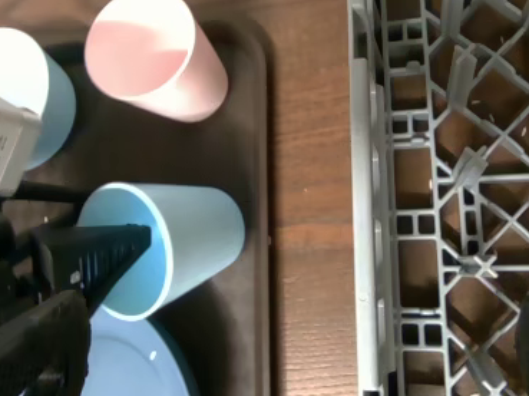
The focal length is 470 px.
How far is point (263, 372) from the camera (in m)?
0.30
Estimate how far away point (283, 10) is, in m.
0.37
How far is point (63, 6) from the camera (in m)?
0.42
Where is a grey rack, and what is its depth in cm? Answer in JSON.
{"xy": [519, 26], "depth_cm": 30.9}
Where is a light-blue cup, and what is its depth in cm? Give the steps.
Pixel: (191, 214)
Endpoints: (148, 183), (182, 293)
Size in pixels = √((182 - 148)² + (293 - 183)²) = 115 px
Actual size ≈ 6.5 cm
Depth = focal length × actual size / size in pixels = 470 × 6.5 / 115 = 26.6 cm
